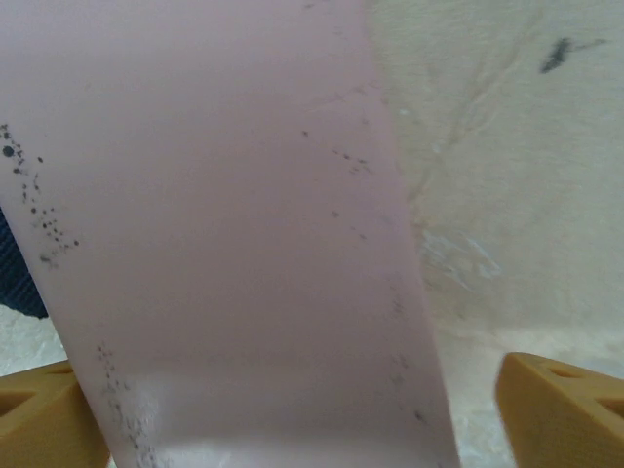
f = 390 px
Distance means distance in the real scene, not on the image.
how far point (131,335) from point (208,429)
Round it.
2 centimetres

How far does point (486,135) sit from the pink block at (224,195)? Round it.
7 centimetres

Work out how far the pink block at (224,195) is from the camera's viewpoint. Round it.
7 centimetres

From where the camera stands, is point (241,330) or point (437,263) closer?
Point (241,330)

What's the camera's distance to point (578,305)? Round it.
11 centimetres

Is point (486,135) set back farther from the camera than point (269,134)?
Yes

